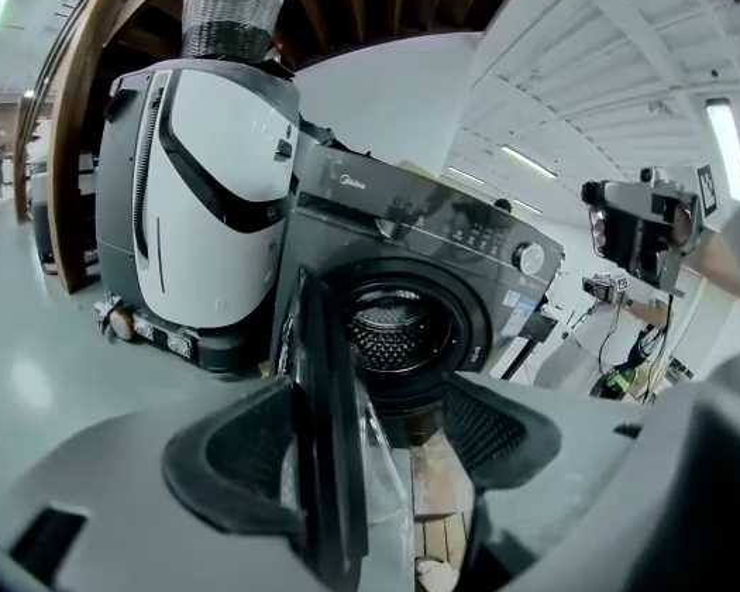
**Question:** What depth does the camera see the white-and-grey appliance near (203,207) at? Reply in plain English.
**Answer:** From where the picture was taken, the white-and-grey appliance near (203,207) is about 18.1 inches away.

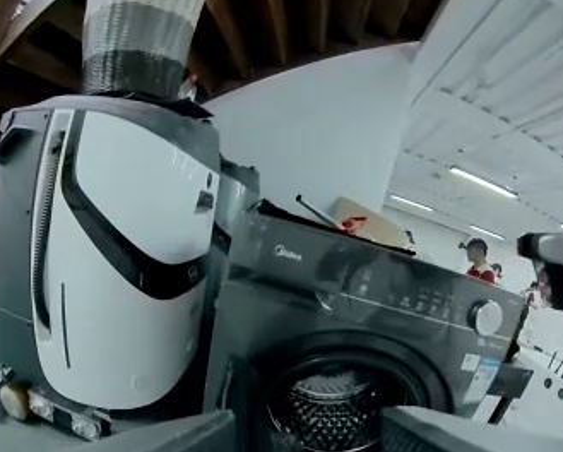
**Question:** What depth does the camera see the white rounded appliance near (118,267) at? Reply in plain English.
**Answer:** From where the picture was taken, the white rounded appliance near (118,267) is about 22.7 inches away.

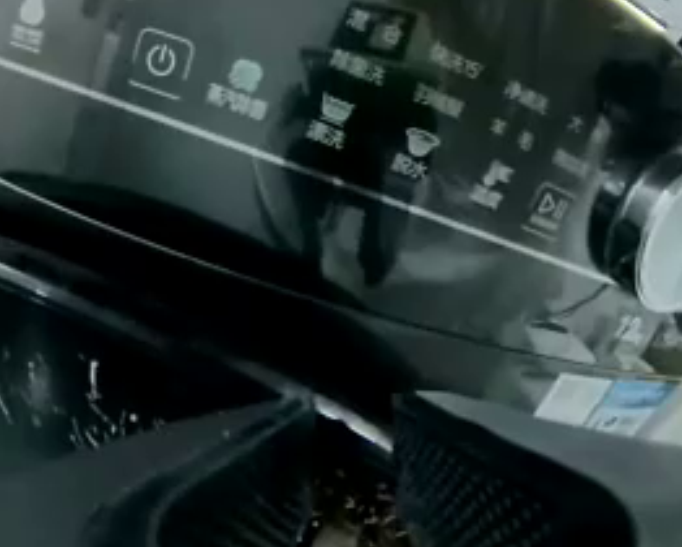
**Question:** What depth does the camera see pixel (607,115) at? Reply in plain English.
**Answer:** From where the picture was taken, pixel (607,115) is about 4.6 inches away.

